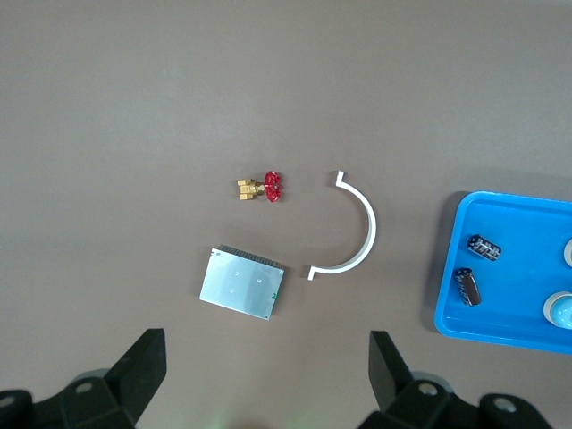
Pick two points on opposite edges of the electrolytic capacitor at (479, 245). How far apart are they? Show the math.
Physical span ≈ 5.7 cm
Opposite edges: (469, 239), (499, 256)
Apparent span = √((499 − 469)² + (256 − 239)²) = 34 px
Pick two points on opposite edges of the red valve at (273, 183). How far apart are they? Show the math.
Physical span ≈ 5.0 cm
Opposite edges: (273, 172), (273, 202)
Apparent span = 202 − 172 = 30 px
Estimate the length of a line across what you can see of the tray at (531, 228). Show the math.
Physical span ≈ 26.5 cm
Opposite edges: (501, 343), (522, 195)
Apparent span = √((522 − 501)² + (343 − 195)²) = 149 px
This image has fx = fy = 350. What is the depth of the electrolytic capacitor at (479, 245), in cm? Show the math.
Distance from the camera = focal length × physical span / apparent span = 350 × 5.7 / 34 = 58.7 cm
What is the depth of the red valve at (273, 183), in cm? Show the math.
Distance from the camera = focal length × physical span / apparent span = 350 × 5.0 / 30 = 58.3 cm
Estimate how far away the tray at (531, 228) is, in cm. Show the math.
Distance from the camera = focal length × physical span / apparent span = 350 × 26.5 / 149 = 62.2 cm
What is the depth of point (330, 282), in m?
0.638
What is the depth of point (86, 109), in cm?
61.0
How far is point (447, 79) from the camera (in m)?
0.572
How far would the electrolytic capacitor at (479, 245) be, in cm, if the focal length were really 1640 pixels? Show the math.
Distance from the camera = focal length × physical span / apparent span = 1640 × 5.7 / 34 = 274.9 cm
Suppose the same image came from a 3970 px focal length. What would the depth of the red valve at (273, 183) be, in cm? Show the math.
Distance from the camera = focal length × physical span / apparent span = 3970 × 5.0 / 30 = 661.7 cm
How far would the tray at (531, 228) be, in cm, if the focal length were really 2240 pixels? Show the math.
Distance from the camera = focal length × physical span / apparent span = 2240 × 26.5 / 149 = 398.4 cm
